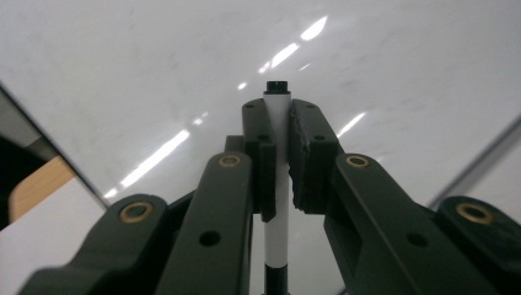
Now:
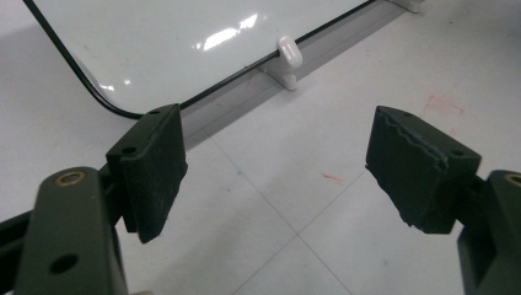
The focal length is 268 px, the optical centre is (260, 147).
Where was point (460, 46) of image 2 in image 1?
out of view
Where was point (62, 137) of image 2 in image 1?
out of view
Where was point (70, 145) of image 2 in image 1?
out of view
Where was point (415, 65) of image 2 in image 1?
out of view
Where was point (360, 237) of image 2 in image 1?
out of view
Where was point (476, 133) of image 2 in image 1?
out of view
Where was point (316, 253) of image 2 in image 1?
out of view
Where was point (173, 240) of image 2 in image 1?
out of view
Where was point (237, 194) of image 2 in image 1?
out of view
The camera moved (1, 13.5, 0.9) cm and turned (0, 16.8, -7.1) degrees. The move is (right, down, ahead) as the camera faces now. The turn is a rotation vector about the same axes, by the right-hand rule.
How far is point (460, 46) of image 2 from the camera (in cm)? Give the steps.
In image 1: out of view, so can't triangulate
Estimated depth ~ 23.8 cm
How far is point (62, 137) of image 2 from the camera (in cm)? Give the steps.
In image 1: out of view, so can't triangulate
Estimated depth ~ 17.5 cm
